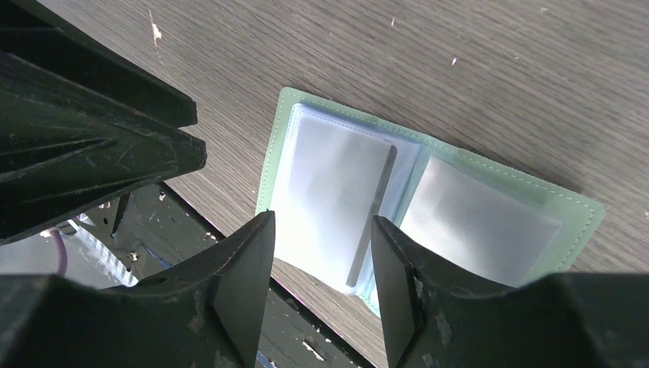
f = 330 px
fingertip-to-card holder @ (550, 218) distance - 103mm
